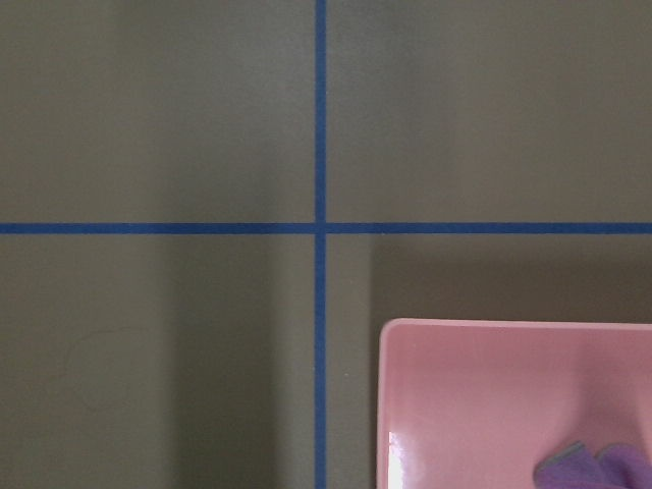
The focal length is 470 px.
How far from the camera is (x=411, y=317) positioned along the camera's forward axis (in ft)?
1.379

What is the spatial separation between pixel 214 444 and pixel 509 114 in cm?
39.9

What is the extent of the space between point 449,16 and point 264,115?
19.6 centimetres

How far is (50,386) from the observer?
1.396ft

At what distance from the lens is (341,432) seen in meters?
0.415

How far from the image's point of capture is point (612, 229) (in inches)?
16.60

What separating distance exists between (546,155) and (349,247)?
19.7 cm

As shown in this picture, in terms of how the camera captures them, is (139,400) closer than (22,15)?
Yes

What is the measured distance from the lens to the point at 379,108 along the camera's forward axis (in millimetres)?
434

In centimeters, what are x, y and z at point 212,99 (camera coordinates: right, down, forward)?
(-10.7, -13.4, 43.9)

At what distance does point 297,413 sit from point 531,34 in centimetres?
40.6

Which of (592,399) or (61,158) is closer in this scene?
(592,399)

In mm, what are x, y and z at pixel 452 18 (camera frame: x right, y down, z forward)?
(117, -209, 438)

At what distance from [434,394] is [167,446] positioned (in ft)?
0.790

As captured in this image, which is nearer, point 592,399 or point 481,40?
point 592,399

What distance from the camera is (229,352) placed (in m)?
0.423

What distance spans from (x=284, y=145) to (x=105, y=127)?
6.67 inches

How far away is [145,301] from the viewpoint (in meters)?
0.428

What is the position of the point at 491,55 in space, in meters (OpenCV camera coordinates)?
(0.152, -0.173, 0.435)

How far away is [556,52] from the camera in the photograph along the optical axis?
1.424 ft

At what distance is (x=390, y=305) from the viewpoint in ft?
1.383
